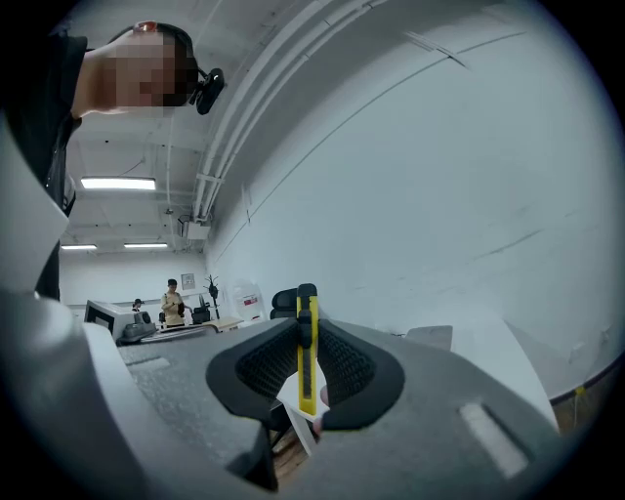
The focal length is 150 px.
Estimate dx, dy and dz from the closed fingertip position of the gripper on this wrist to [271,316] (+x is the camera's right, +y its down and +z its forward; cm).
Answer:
(-36.3, 62.0, 122.7)

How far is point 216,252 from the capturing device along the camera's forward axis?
141.37 inches

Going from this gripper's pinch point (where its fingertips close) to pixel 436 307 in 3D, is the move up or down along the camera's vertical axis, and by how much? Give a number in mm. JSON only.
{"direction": "down", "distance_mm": 228}

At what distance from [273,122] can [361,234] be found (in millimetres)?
1866

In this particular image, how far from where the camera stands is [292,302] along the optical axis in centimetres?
118.9

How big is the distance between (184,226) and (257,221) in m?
2.731

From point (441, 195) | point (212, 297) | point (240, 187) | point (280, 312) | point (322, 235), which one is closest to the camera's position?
point (441, 195)

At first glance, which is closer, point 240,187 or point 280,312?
point 280,312

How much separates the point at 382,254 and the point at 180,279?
6912mm

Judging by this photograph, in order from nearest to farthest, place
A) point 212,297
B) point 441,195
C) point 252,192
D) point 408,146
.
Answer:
point 441,195 < point 408,146 < point 252,192 < point 212,297

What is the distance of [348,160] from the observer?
88.7cm

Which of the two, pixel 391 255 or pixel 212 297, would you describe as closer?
pixel 391 255

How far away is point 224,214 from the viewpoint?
9.587 feet

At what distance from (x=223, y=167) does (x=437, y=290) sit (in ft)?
7.925

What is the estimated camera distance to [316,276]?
1.093 m

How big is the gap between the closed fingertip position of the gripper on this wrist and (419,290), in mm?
752

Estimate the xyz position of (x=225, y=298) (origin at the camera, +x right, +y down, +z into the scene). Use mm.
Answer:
(-2073, 1236, 3208)

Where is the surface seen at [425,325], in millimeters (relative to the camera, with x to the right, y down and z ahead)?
(568, 384, 566)

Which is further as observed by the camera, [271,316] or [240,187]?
[240,187]

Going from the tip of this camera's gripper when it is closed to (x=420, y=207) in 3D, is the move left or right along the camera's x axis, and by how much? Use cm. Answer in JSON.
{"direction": "right", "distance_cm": 54.7}

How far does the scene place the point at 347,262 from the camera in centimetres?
91.0

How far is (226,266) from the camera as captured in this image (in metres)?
2.916

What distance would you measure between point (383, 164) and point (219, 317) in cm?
416.0

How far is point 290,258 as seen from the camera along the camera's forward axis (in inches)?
51.89

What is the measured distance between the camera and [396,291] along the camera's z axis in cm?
68.6

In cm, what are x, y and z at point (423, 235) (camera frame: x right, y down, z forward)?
(54.3, -5.7, 60.3)

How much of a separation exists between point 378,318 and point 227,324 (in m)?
2.505
